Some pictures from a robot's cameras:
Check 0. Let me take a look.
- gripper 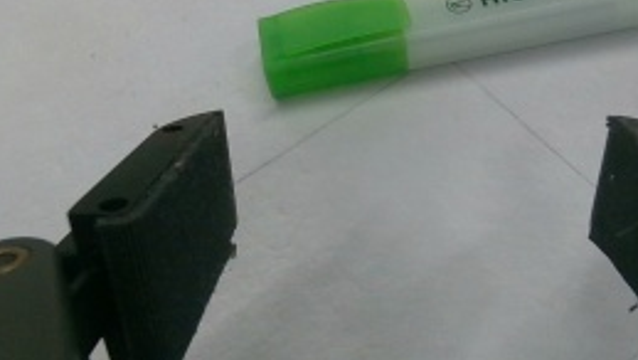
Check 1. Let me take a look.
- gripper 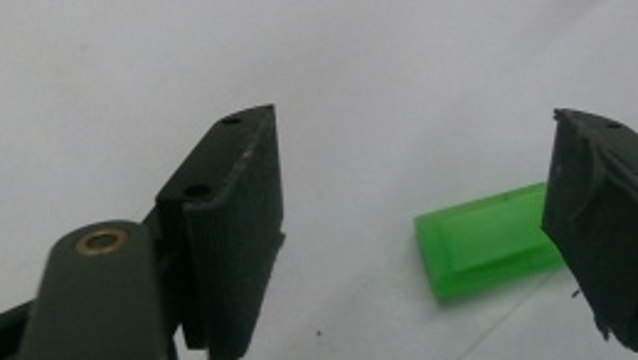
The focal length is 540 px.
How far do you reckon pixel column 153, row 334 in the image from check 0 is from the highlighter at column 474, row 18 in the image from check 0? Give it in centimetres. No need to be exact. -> 11cm
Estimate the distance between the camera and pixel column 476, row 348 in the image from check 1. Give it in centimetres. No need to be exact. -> 14cm
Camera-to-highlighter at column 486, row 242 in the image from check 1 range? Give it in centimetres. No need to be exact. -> 14cm
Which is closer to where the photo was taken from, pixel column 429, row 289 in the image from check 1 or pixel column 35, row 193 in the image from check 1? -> pixel column 429, row 289 in the image from check 1
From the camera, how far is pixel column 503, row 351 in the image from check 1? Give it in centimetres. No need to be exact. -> 14cm
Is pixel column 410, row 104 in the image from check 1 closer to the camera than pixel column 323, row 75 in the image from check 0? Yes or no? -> no
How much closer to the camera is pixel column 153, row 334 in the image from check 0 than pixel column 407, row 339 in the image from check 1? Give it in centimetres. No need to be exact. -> 7cm
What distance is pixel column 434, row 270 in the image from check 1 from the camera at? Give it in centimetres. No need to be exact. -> 14cm
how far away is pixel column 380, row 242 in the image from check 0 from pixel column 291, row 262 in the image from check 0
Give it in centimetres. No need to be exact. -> 2cm
